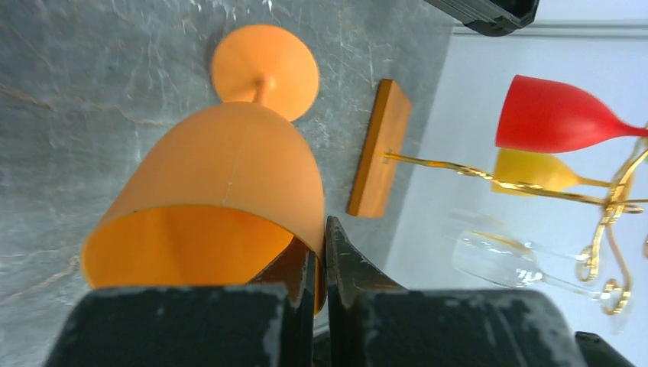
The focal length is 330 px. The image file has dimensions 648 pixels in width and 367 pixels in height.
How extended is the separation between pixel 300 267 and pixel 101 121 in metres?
0.165

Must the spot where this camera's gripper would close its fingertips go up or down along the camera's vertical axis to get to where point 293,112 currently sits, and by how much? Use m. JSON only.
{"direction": "up", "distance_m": 0.072}

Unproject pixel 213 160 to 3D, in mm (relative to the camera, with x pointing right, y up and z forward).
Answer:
(-35, 7, 101)

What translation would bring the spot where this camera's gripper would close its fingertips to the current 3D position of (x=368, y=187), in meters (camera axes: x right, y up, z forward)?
(0.062, 0.014, 0.356)

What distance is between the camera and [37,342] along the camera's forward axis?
18.3cm

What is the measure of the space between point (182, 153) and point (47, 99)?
114mm

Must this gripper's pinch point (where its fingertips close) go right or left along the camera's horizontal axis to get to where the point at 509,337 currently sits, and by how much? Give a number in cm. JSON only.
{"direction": "right", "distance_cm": 1.9}

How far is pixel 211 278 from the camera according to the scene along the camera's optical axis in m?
0.144

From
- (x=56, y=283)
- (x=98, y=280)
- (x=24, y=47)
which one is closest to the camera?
(x=98, y=280)

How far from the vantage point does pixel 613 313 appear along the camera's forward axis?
353 millimetres

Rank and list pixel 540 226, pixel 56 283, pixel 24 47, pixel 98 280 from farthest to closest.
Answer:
pixel 540 226 → pixel 56 283 → pixel 24 47 → pixel 98 280

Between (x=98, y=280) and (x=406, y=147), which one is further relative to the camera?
(x=406, y=147)

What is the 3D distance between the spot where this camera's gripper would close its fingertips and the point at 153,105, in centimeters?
14.3

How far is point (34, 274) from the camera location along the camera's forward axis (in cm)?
17.5

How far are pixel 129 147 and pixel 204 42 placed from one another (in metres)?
0.089

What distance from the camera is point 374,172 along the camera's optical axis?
0.507m

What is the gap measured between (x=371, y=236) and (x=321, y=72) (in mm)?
363

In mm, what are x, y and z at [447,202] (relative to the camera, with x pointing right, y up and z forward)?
(279, -41, 777)

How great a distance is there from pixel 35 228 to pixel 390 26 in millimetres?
473

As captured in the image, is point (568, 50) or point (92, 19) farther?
point (568, 50)

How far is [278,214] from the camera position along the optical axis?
0.315ft

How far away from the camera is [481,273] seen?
1.364 feet

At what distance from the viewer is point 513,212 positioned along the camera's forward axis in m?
0.718

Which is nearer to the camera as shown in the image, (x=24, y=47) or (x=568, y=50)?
(x=24, y=47)

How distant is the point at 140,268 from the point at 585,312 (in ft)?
2.601

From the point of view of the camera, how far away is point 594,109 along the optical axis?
33.6 cm

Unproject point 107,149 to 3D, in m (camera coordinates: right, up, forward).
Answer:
(-0.130, 0.021, 0.191)
